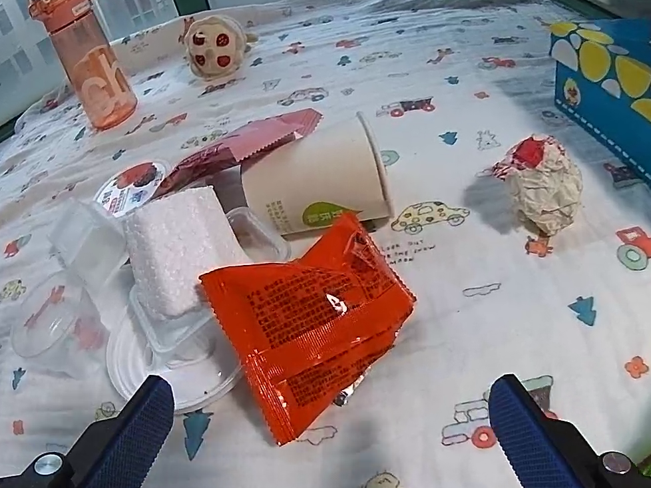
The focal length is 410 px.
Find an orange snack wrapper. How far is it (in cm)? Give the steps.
Location: (307, 325)
Opposite edges: (240, 361), (403, 284)
Apparent size = √((403 − 240)² + (361 − 284)²) = 180 px
Actual size ≈ 8.6 cm
Depth = focal length × actual size / apparent size = 410 × 8.6 / 180 = 19.6 cm
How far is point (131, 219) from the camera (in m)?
0.203
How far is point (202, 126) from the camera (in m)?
0.407
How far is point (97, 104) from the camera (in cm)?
45.1
